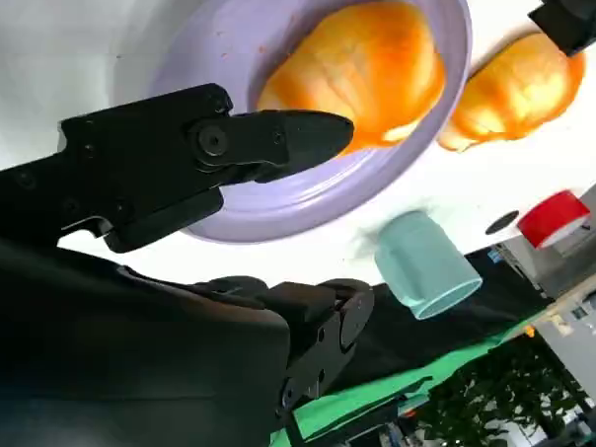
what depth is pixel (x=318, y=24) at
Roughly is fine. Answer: Roughly 0.18m.
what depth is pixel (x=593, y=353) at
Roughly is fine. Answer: Roughly 2.07m.
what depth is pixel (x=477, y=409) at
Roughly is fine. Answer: Roughly 3.46m.
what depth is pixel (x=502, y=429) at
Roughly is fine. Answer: Roughly 3.42m.
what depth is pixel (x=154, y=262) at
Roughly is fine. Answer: Roughly 0.29m.
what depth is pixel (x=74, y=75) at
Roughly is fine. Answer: Roughly 0.16m.
